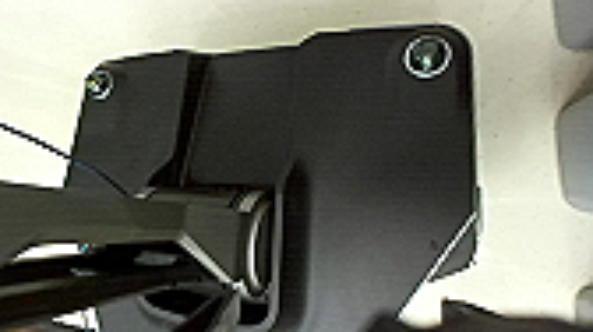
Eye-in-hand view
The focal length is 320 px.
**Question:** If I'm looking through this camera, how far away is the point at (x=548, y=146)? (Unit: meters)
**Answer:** It's 0.585 meters away.

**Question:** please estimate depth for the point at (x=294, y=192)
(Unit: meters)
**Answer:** Roughly 0.411 meters.

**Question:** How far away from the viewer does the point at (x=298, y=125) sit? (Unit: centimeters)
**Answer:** Somewhere near 43.0 centimeters.

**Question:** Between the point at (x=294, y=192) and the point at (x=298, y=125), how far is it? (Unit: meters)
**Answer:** About 0.091 meters, straight-line.

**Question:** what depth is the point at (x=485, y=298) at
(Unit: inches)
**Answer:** The point at (x=485, y=298) sits about 23.4 inches away.

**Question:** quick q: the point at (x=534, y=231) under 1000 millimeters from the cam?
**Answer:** Yes

